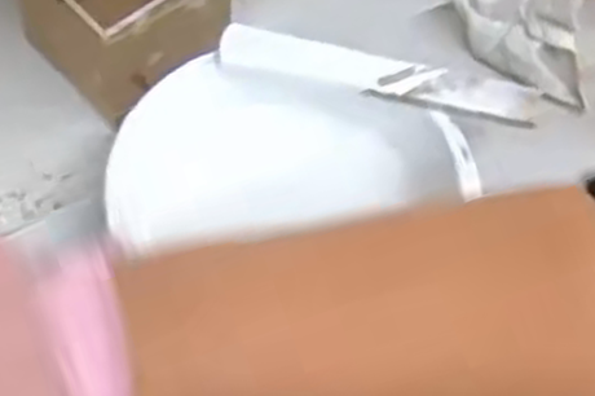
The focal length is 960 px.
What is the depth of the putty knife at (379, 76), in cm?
61.7
